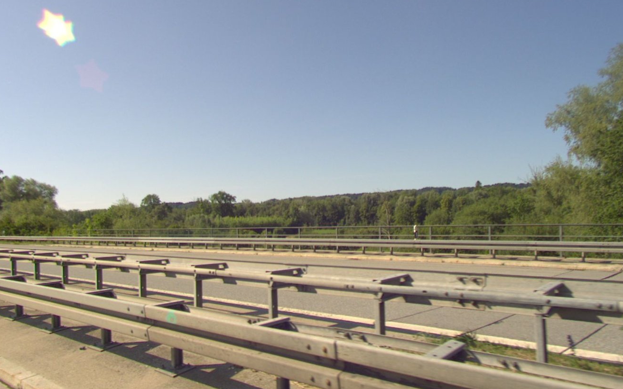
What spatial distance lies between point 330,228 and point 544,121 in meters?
24.0

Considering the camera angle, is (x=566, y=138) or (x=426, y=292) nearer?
(x=426, y=292)

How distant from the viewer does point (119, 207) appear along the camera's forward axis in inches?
1979

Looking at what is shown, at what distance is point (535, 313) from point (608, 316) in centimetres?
54

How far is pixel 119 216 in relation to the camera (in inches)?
1949

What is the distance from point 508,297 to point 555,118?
125 feet

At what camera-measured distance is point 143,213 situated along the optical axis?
51.2 m

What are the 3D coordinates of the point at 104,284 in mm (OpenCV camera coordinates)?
(-4464, 1887, 9868)

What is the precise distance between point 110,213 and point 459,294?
170 feet

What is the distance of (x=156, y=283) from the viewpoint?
1015 cm

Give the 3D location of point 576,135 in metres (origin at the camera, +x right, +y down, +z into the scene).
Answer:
(17.23, -3.67, 32.18)

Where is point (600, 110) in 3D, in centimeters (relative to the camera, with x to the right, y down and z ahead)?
(1952, -546, 3362)

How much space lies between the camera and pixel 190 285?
9.88 metres

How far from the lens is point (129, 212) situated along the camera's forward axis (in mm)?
50638

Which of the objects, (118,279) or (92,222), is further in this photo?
(92,222)

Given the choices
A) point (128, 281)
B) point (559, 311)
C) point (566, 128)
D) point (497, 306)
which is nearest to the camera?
point (559, 311)

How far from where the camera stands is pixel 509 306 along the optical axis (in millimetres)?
3883

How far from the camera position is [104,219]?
50487 millimetres

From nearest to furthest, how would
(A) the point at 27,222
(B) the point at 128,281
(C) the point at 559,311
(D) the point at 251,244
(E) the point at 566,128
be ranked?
(C) the point at 559,311 → (B) the point at 128,281 → (D) the point at 251,244 → (E) the point at 566,128 → (A) the point at 27,222

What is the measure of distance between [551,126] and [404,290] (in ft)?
122

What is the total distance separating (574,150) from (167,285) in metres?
37.5

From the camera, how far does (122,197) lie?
5087cm

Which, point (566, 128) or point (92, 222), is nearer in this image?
point (566, 128)
